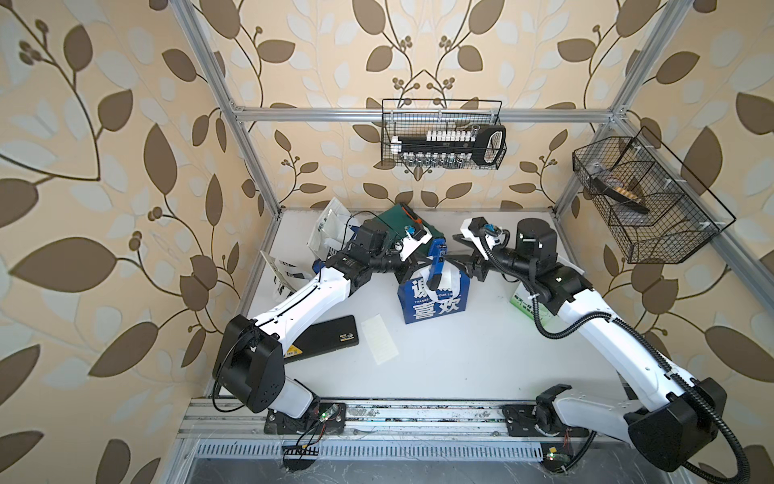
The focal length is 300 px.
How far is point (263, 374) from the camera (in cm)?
42.0
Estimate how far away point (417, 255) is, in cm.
73.5
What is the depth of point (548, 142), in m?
1.029
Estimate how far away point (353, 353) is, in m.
0.873
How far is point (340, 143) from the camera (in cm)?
102.8
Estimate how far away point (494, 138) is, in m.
0.827
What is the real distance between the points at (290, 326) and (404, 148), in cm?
60.2
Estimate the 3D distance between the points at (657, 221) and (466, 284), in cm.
50.2
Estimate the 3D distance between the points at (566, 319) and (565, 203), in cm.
83.5
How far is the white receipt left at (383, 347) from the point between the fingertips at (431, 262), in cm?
31.1
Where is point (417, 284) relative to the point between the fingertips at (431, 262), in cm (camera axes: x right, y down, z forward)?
-3.3, 6.6, 6.0
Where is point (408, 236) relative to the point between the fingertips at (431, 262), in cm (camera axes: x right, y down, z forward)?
-6.2, -6.5, -9.8
